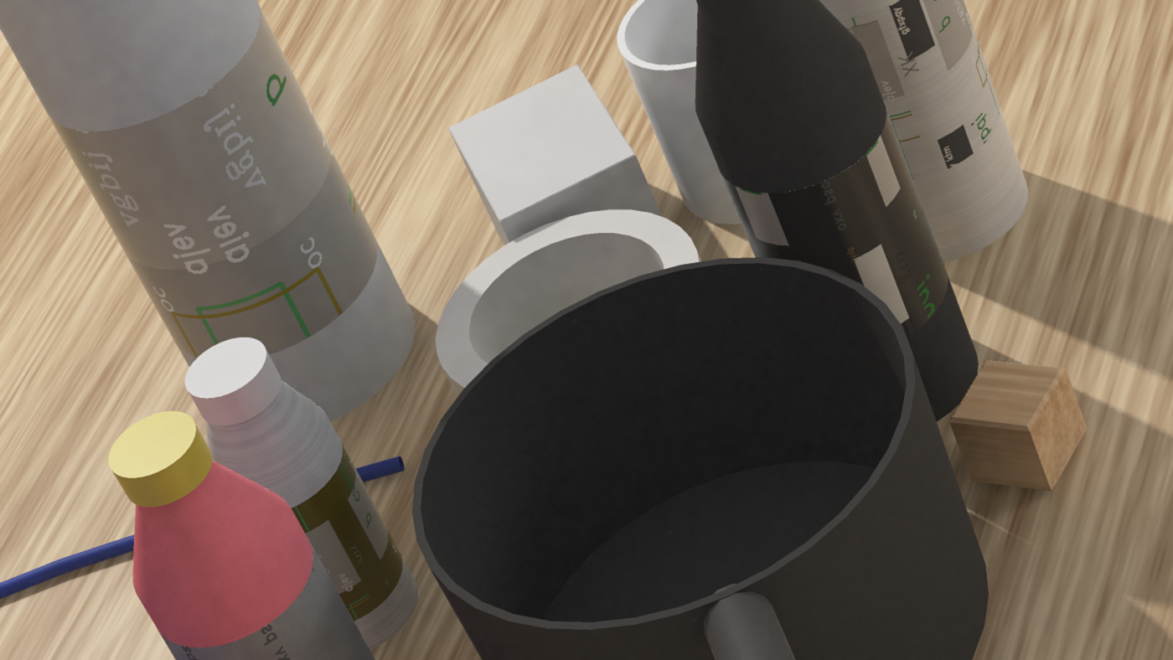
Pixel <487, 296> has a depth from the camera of one hundred twenty-six centimetres.
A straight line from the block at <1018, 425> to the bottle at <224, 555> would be twenty-seven centimetres long.
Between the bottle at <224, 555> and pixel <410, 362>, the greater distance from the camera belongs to pixel <410, 362>.
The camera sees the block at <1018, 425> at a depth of one hundred thirteen centimetres.
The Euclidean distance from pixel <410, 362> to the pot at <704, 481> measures seventeen centimetres.
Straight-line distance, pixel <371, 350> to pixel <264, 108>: twelve centimetres.
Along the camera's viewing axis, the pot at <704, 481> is one hundred twenty-one centimetres out.
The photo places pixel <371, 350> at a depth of one hundred thirty-one centimetres.
